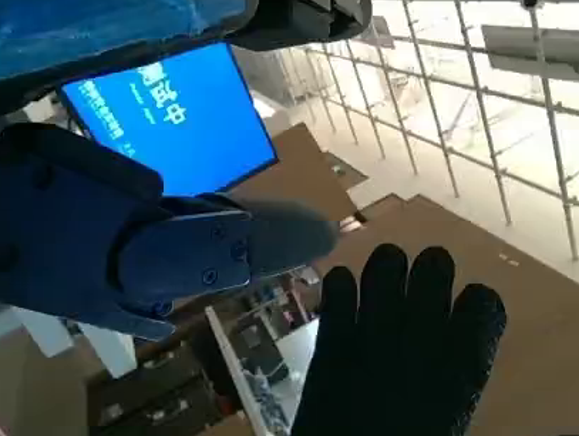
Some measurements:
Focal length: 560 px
1. Find the depth of the surface at (229, 118). (in centimetres) Digits only.
116.9
2. The surface at (258, 146) is how far from the camera? (in centimetres) Digits only.
122.7
3. What is the distance between the camera and the surface at (228, 131)? (in centimetres) Digits only.
117.9
4. How far is the surface at (137, 418) from where the picture was taken? (in centimetres) Digits only.
292.3
